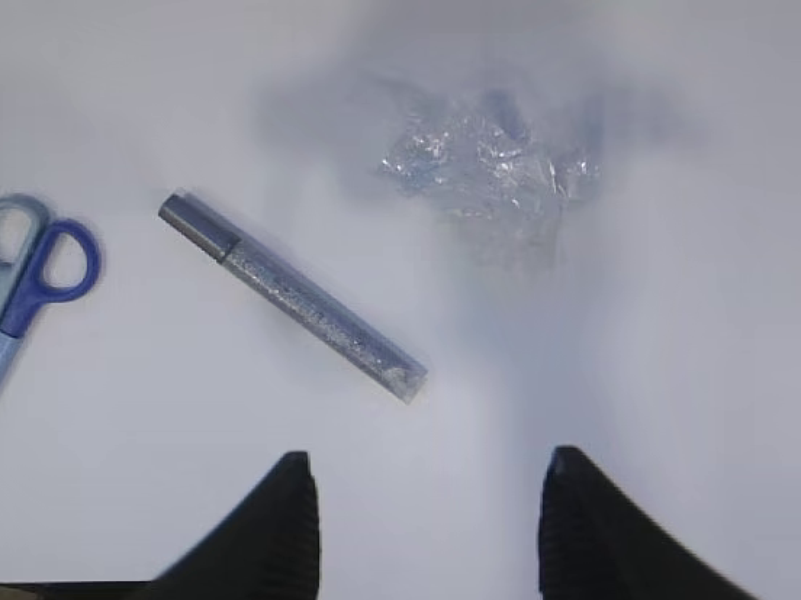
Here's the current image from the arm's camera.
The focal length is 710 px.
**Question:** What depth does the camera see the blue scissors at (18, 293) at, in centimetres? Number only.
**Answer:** 30.3

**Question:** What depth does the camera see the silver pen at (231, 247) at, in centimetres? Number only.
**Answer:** 29.4

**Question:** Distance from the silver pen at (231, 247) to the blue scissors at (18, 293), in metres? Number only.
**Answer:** 0.095

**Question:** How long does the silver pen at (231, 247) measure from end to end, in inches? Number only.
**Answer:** 5.1

